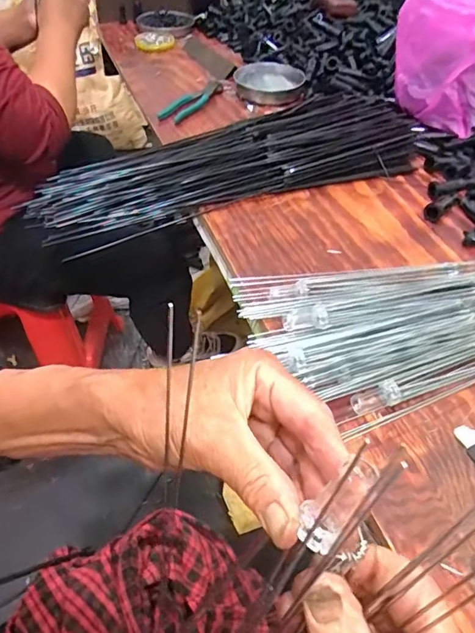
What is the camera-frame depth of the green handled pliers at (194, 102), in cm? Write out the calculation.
Edges: (160, 121), (221, 82)
Actual span parallel to the image plane ≈ 12.9 cm
Span in the image = √((221 − 160)² + (121 − 82)²) = 72 px
Focal length ≈ 490 px
Distance from the camera = focal length × actual span / span in the image = 490 × 12.9 / 72 = 87.8 cm
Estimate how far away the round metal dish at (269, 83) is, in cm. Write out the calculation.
Edges: (233, 80), (305, 82)
Actual span parallel to the image plane ≈ 13.4 cm
Span in the image = √((305 − 233)² + (82 − 80)²) = 72 px
Distance from the camera = focal length × actual span / span in the image = 490 × 13.4 / 72 = 91.2 cm
